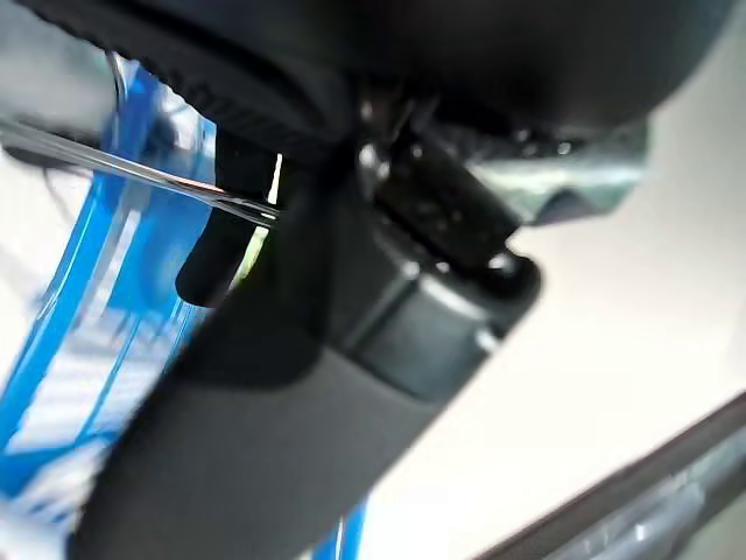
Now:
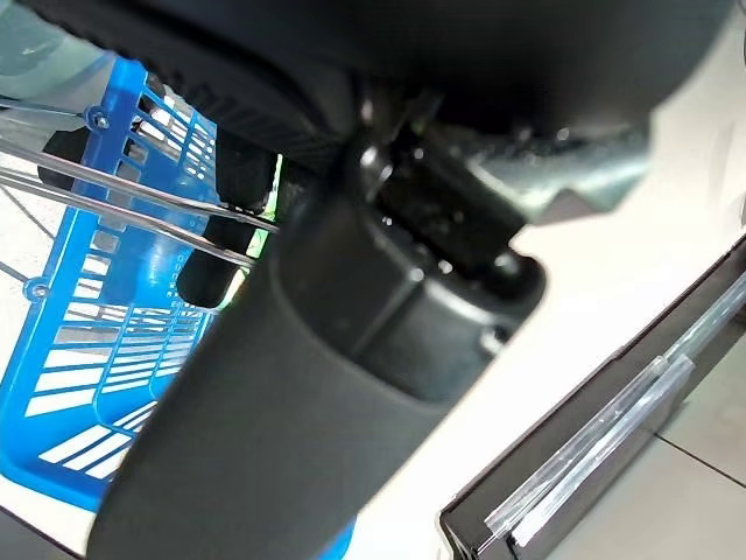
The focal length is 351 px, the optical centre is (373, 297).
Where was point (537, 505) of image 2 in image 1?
out of view
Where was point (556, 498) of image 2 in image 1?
out of view
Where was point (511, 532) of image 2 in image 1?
out of view
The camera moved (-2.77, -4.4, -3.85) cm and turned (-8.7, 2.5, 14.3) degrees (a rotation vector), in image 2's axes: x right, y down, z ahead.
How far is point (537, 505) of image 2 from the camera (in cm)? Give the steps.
In image 1: out of view, so can't triangulate
Depth by eye ≈ 98.1 cm
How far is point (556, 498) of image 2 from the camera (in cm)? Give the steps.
In image 1: out of view, so can't triangulate
Depth by eye ≈ 98.8 cm
